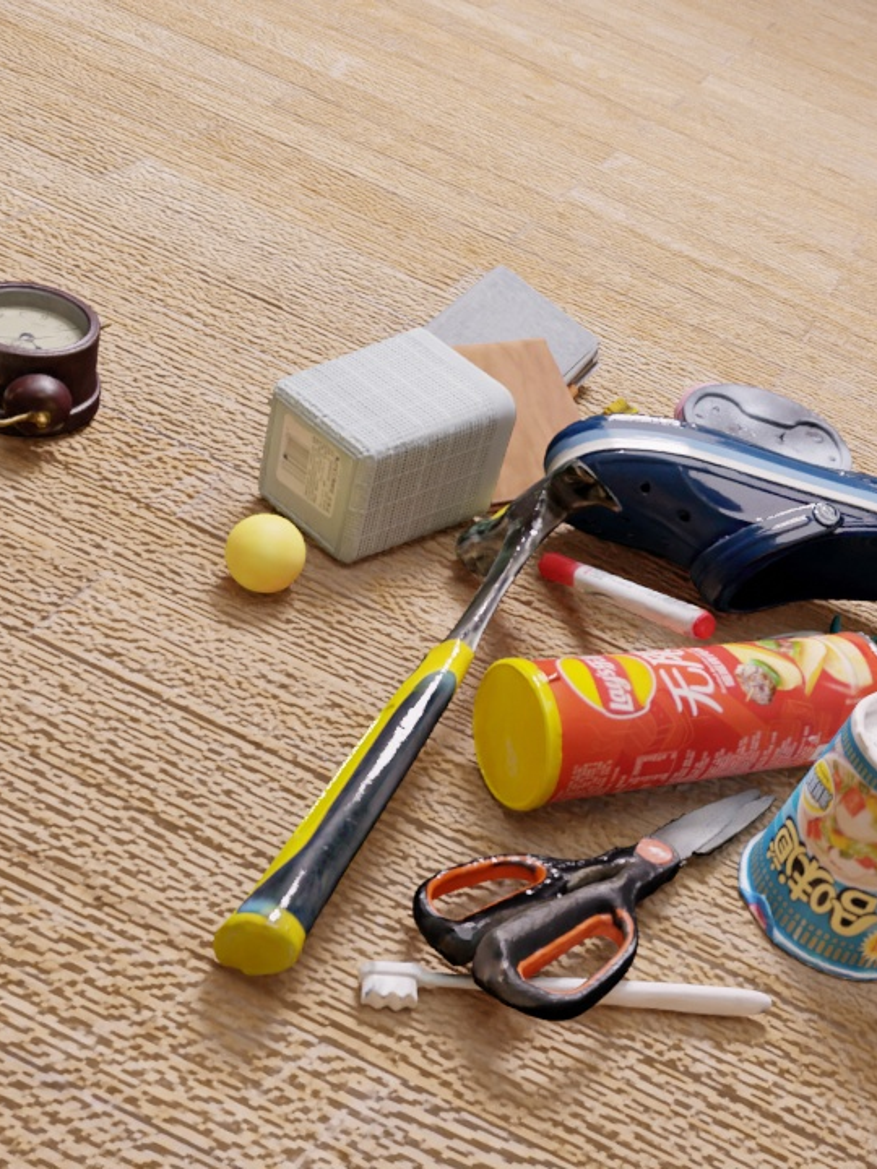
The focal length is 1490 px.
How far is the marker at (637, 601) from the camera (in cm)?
80.2
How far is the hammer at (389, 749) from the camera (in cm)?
68.3
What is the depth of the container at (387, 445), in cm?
83.2
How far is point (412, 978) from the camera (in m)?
0.610
